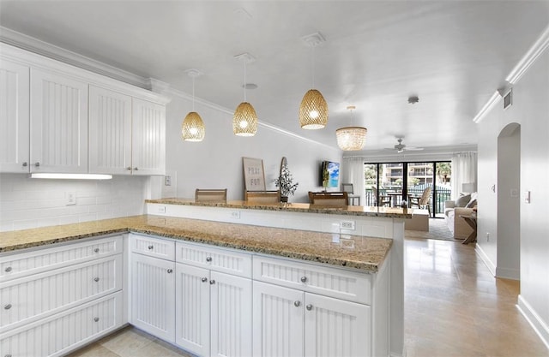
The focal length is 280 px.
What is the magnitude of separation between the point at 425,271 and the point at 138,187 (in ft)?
13.1

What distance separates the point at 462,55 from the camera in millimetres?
2580

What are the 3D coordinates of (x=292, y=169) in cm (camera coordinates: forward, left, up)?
(684, -45, 23)

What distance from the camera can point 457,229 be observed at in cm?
623

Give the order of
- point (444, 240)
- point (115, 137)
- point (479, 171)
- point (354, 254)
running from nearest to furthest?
1. point (354, 254)
2. point (115, 137)
3. point (479, 171)
4. point (444, 240)

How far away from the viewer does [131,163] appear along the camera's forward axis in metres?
2.80

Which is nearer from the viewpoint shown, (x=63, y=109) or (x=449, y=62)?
(x=63, y=109)

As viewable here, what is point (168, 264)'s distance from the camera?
7.09ft

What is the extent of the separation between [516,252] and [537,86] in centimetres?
233

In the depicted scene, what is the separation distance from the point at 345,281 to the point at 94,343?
214 centimetres

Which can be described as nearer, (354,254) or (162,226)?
(354,254)

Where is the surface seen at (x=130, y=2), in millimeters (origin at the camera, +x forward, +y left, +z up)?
(1846, 939, 1154)

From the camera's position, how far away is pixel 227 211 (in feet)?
8.67

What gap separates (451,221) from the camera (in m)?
6.84

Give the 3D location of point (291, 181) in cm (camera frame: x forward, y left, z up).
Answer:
(644, -38, -6)

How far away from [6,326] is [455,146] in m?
10.6

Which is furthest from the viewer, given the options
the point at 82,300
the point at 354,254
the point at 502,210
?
the point at 502,210

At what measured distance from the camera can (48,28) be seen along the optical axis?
2178 millimetres

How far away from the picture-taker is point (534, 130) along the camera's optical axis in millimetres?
2611

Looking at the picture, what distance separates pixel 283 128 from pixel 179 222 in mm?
3868

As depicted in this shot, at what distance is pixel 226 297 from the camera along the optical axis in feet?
6.15

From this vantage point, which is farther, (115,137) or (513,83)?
(513,83)

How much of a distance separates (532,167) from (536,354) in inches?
62.4
